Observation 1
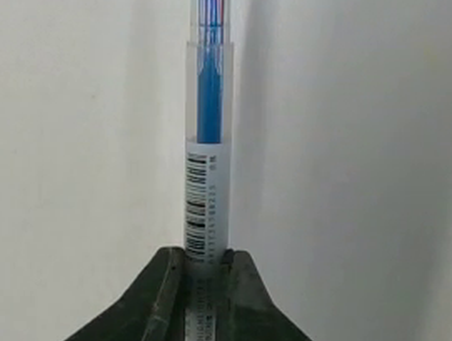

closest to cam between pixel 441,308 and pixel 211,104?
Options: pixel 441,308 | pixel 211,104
pixel 211,104
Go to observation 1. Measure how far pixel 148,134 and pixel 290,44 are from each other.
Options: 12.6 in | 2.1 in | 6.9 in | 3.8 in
2.1 in
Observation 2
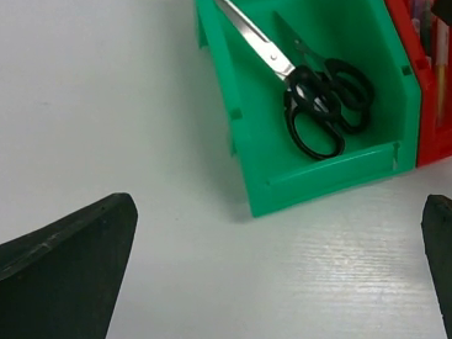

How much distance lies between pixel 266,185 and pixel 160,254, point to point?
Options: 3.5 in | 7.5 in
3.5 in
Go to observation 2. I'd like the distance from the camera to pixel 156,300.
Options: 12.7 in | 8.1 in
12.7 in
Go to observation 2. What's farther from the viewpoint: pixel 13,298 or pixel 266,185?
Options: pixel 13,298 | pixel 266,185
pixel 266,185
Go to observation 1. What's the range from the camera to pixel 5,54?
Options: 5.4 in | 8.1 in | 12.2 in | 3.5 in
8.1 in
